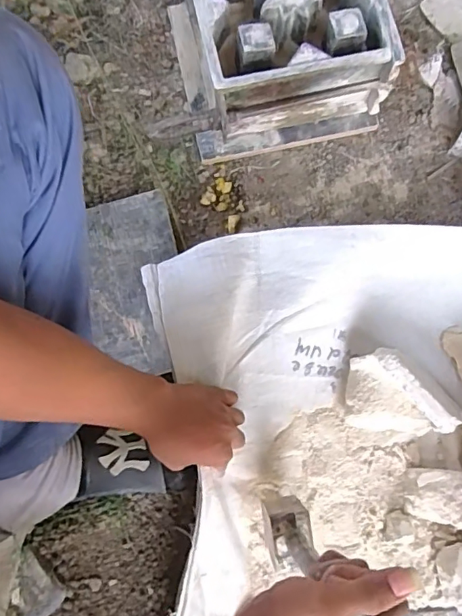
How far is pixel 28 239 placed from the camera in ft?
1.298

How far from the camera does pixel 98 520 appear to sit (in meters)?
0.605

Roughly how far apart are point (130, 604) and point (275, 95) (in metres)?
0.633

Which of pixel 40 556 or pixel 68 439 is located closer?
pixel 68 439

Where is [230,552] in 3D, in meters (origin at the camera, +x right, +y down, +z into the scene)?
(-0.001, 0.281, 0.597)

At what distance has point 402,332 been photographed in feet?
2.171

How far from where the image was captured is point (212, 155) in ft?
2.243

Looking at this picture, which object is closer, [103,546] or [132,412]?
[132,412]

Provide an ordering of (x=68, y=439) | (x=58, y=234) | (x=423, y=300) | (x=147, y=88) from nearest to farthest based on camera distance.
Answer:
(x=58, y=234)
(x=68, y=439)
(x=423, y=300)
(x=147, y=88)

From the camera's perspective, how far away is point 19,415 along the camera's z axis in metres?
0.373

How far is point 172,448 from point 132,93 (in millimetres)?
512

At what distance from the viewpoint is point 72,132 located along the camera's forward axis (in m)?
0.392

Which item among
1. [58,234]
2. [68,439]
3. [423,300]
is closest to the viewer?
[58,234]

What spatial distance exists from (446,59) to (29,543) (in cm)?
83.7

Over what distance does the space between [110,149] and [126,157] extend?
0.027 metres

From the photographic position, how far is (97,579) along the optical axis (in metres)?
0.599

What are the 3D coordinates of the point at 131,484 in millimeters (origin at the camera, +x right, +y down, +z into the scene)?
(-109, 191, 560)

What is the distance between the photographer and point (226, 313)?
58.7 cm

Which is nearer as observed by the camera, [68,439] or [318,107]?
[68,439]

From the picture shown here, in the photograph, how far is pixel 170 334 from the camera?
0.561 m

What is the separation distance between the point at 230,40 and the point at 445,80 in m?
0.314

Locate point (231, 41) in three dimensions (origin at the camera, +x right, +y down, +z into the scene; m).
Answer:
(0.000, -0.352, 0.641)

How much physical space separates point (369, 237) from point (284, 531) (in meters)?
0.355
